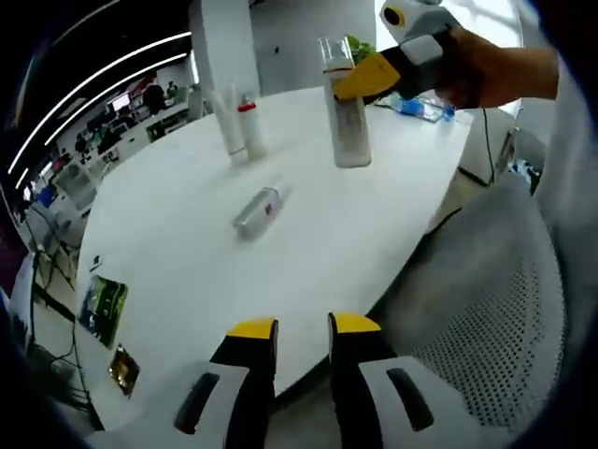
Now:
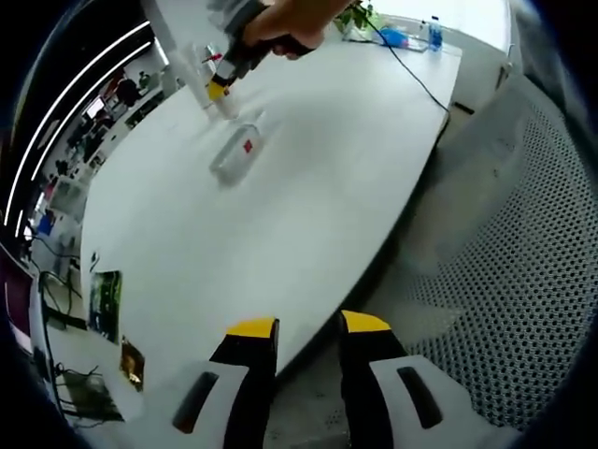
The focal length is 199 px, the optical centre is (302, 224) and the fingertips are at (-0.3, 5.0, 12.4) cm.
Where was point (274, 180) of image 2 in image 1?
[287, 245]
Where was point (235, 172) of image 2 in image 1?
[255, 230]
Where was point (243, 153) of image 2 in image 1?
[264, 215]
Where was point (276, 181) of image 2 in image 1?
[289, 246]
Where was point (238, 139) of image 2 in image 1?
[260, 201]
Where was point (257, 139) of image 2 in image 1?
[276, 203]
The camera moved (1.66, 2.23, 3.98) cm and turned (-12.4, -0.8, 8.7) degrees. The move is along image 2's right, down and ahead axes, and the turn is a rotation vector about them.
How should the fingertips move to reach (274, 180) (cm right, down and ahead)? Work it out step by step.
In image 1: (287, 245)
Lens distortion: small
With the camera's turn undone = (287, 245) rotated by (12.4, 0.8, -8.7) degrees = (290, 204)
Shift in y = 204 - 180 = 24 px
Pixels from centre = 204 - 224 = -20 px
Depth = (focal length × move down - pixels from centre × move ahead) / shift = (199 × 2.23 - (-20) × 3.98) / 24 = (443.77 - (-79.6)) / 24 = 523.37 / 24 = 21.8 cm
Right of the camera ≈ -3.2 cm
Down from the camera ≈ -5.0 cm
From the fingertips = (right, down, depth) - fingertips = (-3.2, -5.0, 21.8) - (-0.3, 5.0, 12.4) = (-2.9, -10.0, 9.4) cm
Between the fingers? no
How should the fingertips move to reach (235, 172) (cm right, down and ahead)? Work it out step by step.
In image 1: (255, 230)
Lens distortion: too large to triangulate
Estimated depth ≈ 22.8 cm
Right of the camera ≈ -8.2 cm
Down from the camera ≈ -6.4 cm
From the fingertips = (right, down, depth) - fingertips = (-8.2, -6.4, 22.8) - (-0.3, 5.0, 12.4) = (-7.9, -11.4, 10.4) cm
Between the fingers? no
